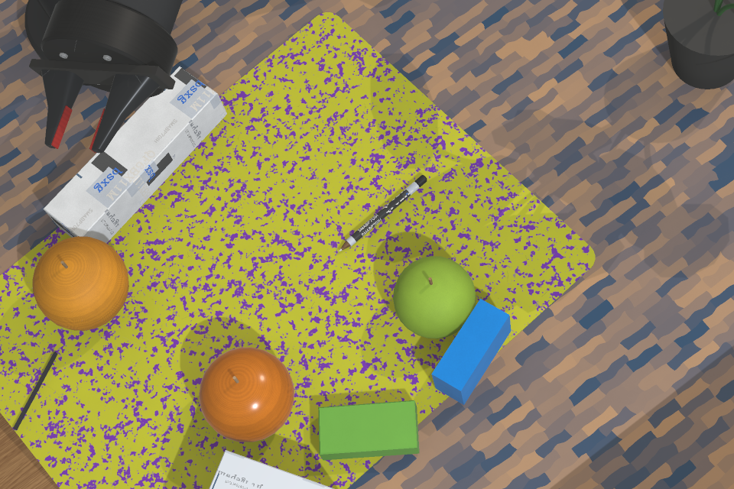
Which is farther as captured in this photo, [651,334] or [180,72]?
[180,72]

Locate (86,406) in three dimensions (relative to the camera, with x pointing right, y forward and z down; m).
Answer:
(-0.232, 1.101, 0.135)

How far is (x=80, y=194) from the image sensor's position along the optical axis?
3.727ft

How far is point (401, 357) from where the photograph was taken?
1.082m

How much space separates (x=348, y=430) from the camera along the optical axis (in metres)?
1.043

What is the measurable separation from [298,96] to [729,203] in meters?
0.386

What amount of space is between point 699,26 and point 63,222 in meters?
0.555

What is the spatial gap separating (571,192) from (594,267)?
2.81 inches

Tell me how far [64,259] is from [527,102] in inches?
16.45

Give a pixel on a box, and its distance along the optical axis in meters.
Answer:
[137,160], 1.142 meters

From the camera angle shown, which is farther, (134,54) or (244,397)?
(244,397)

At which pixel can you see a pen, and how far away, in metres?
(384, 212), 1.128 metres

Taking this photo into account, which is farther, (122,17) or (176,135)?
(176,135)

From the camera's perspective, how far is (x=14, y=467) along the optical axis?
2.069 meters

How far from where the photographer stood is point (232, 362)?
3.374 feet

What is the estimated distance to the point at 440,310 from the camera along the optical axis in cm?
103.5

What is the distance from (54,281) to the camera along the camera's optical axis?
107.1 cm

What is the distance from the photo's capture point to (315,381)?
1.084 metres

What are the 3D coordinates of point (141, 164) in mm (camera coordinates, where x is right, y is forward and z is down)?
(-193, 1140, -69)
